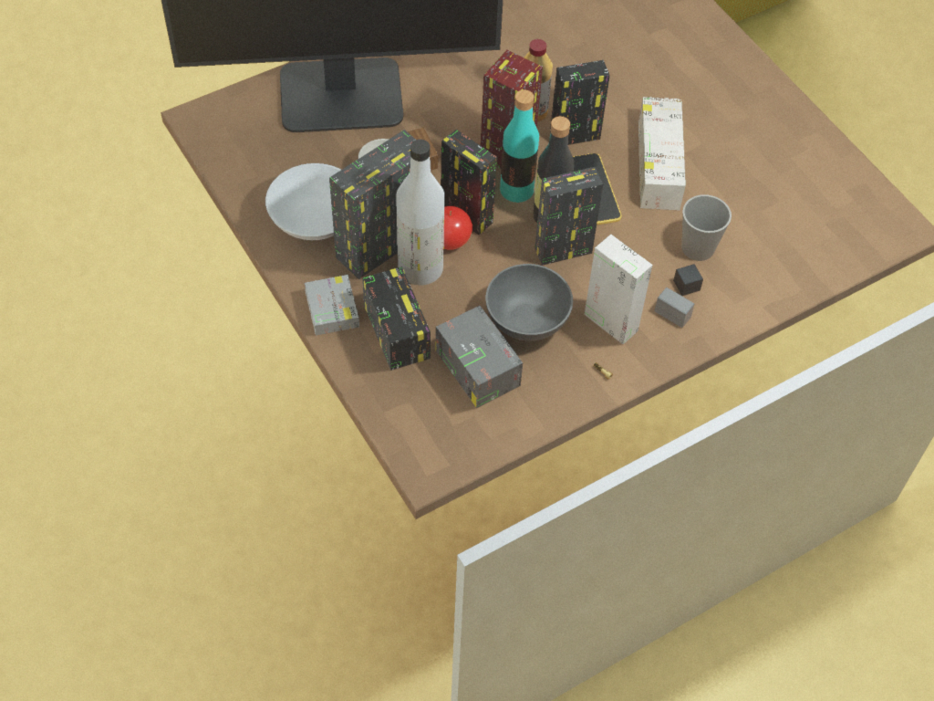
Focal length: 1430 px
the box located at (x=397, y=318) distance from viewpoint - 2.3 m
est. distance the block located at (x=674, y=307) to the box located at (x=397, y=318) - 0.5 m
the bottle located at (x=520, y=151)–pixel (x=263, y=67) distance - 1.5 m
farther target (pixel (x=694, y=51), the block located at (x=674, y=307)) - pixel (x=694, y=51)
